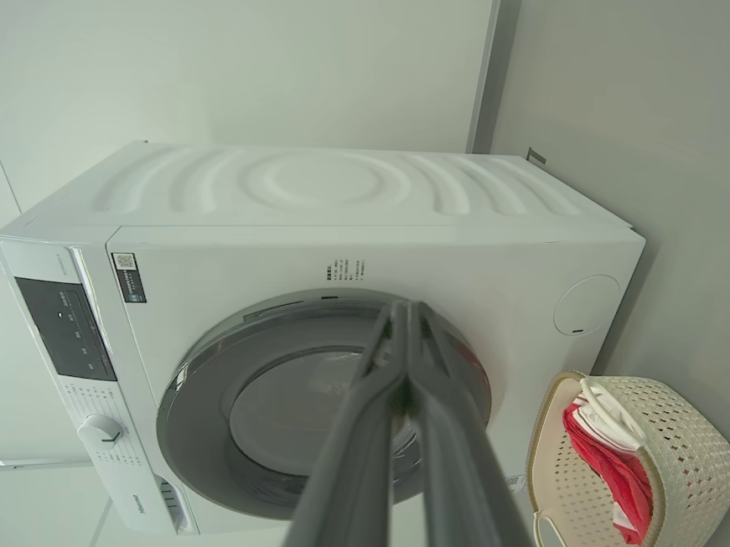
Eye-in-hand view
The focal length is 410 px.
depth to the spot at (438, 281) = 51.6 centimetres
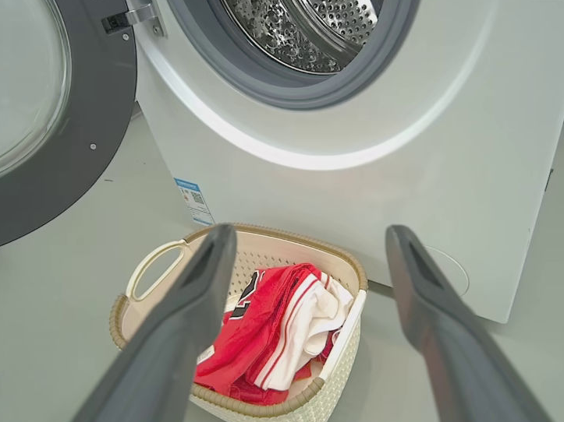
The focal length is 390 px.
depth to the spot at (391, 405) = 47.9 centimetres
